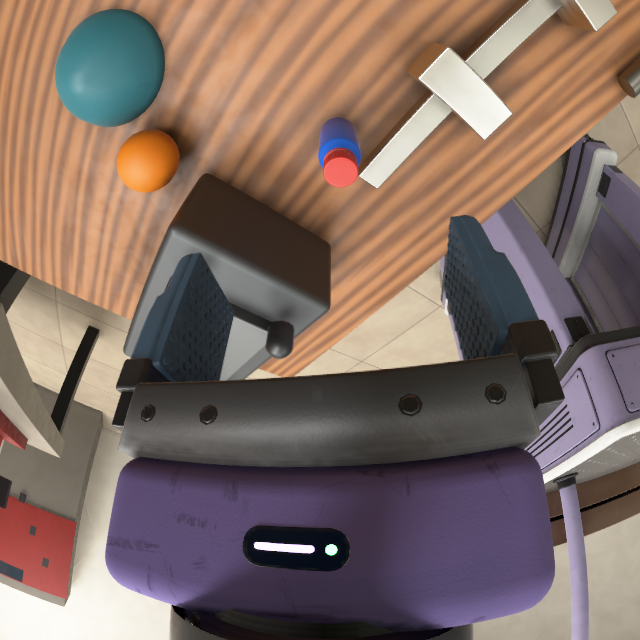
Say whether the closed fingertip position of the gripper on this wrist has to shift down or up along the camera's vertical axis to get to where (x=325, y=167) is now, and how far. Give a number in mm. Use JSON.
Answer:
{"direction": "up", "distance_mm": 81}

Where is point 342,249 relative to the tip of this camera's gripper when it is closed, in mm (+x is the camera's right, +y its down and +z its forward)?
(22, -59, 237)

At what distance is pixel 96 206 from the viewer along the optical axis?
311 mm

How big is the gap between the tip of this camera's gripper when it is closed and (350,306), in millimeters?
315

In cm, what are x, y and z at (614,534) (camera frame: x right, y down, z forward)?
(390.7, 284.6, 243.8)

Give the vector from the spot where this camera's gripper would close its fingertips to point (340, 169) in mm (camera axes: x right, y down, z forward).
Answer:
(10, -80, 74)

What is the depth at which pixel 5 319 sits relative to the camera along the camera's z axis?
480mm

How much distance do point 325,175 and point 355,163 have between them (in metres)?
0.022

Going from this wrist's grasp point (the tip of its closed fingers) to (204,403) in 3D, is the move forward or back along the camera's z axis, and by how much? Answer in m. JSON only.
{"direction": "back", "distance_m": 0.059}

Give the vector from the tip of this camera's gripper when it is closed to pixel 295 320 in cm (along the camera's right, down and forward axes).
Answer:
(-2.6, 2.1, 17.9)

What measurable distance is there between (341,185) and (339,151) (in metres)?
0.024

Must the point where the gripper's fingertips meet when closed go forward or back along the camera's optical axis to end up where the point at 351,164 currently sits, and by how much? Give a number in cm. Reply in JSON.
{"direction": "forward", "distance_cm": 7.1}

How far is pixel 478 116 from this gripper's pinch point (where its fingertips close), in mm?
191

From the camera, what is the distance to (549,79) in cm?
18.9

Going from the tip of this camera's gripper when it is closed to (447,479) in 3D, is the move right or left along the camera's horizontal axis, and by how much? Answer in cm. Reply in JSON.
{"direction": "right", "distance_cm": 1.9}

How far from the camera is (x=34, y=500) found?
78.53 inches

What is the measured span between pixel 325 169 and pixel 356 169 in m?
0.021

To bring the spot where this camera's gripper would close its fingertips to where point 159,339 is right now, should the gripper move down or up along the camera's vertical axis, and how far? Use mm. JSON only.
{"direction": "down", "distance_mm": 27}

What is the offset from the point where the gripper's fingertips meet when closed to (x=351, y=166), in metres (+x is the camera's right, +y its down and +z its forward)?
(0.018, -0.081, 0.072)

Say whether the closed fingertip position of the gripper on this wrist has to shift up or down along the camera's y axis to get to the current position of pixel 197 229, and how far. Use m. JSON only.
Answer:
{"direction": "up", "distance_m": 0.051}
